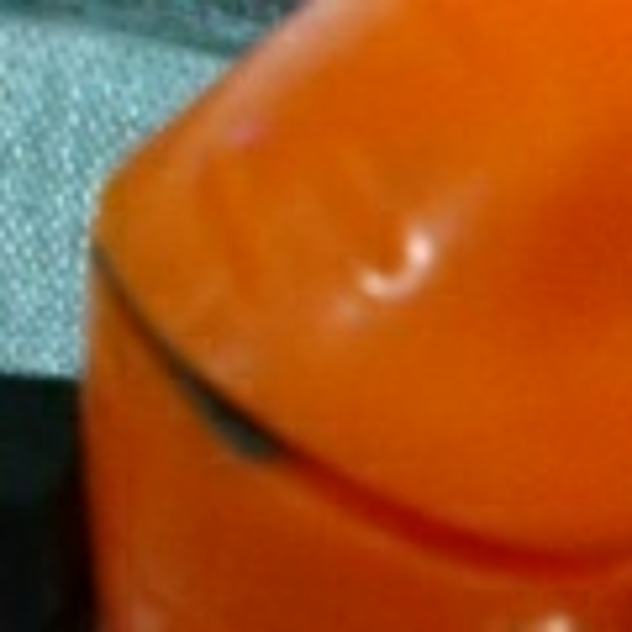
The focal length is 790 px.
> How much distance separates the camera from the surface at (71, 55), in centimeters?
Around 11.3 centimeters.
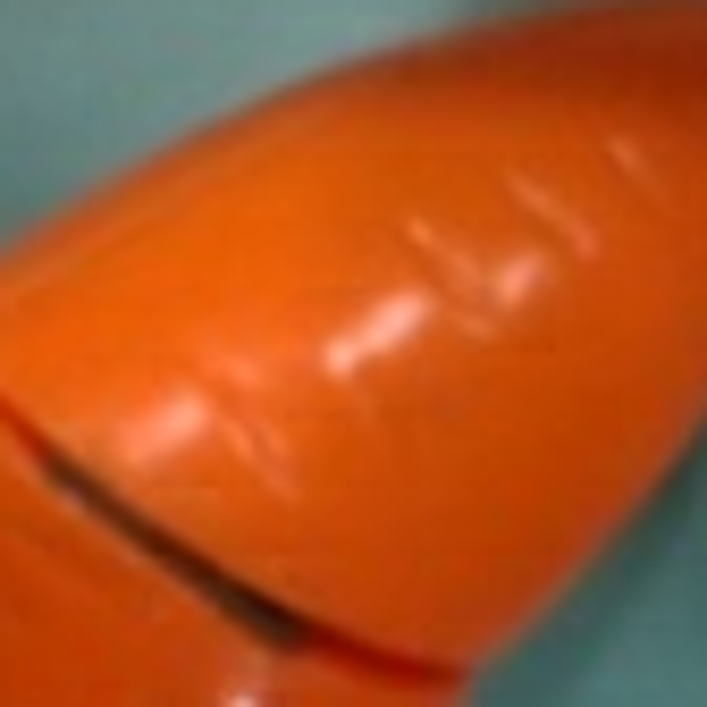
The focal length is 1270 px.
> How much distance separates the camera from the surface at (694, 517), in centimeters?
Around 9.1 centimeters.
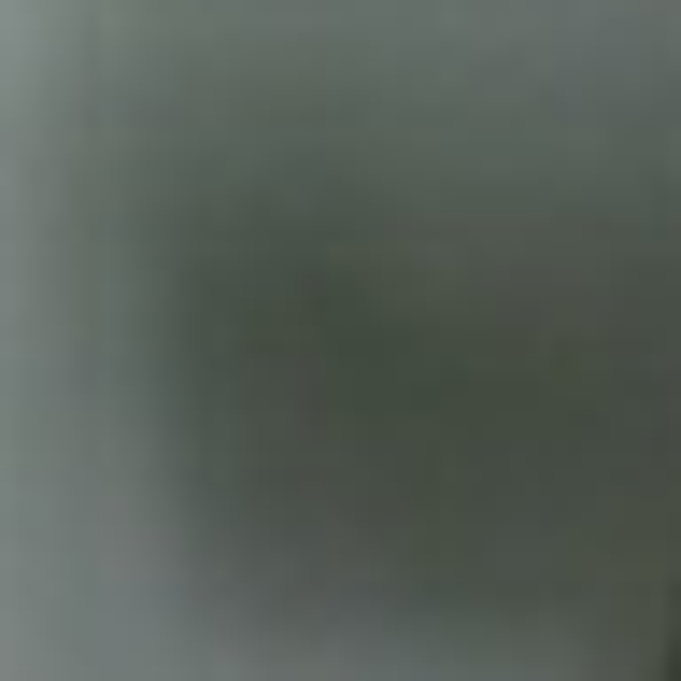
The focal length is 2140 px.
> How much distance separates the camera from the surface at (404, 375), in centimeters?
Around 22.7 centimeters.
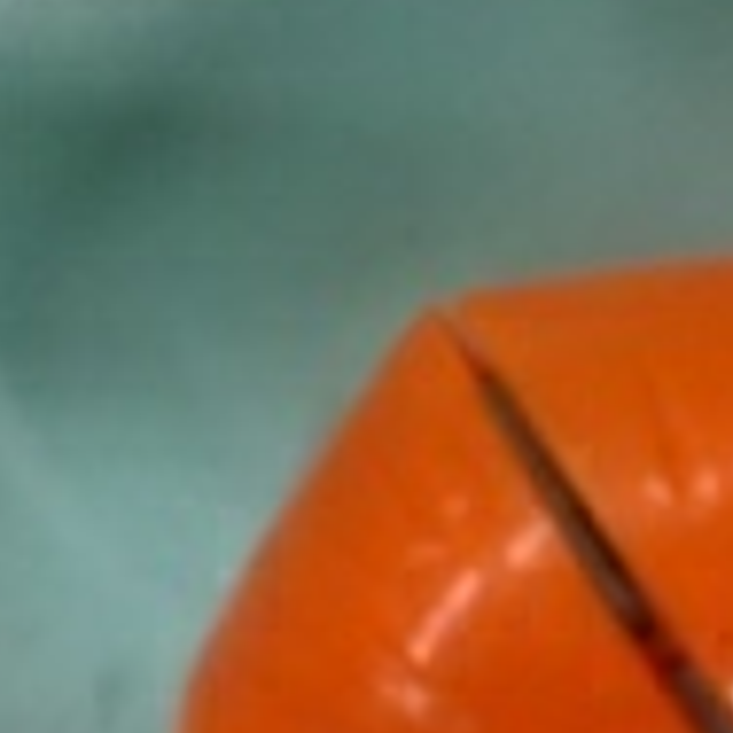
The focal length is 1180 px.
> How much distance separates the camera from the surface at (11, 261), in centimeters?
Around 8.7 centimeters.
